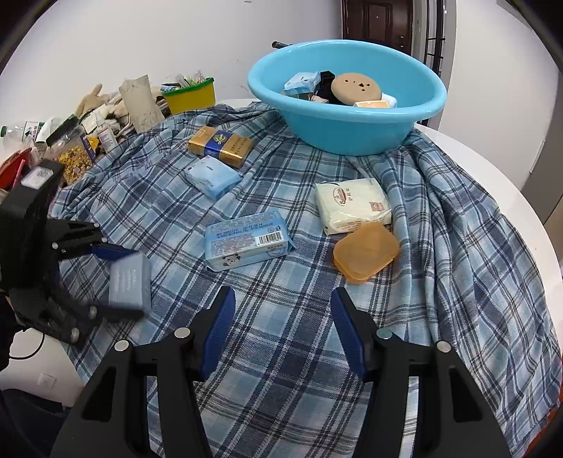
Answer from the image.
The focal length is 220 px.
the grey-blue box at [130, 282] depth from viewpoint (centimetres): 17.0
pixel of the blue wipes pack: [248, 240]
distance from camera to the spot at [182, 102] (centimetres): 46.1
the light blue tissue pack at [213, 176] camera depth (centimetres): 24.7
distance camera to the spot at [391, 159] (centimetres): 24.4
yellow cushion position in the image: can't see any yellow cushion
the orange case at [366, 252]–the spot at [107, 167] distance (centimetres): 51.7
